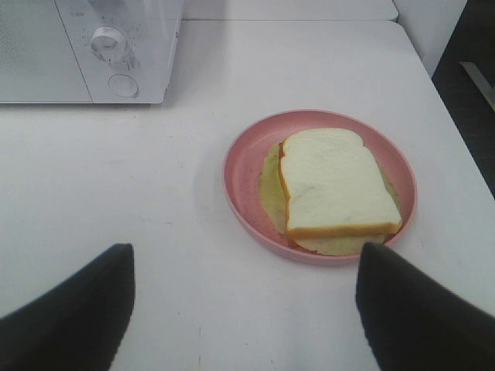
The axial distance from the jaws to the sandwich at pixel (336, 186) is 10 inches.
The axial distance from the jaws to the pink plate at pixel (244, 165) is 13 inches.
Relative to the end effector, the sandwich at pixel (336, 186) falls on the right.
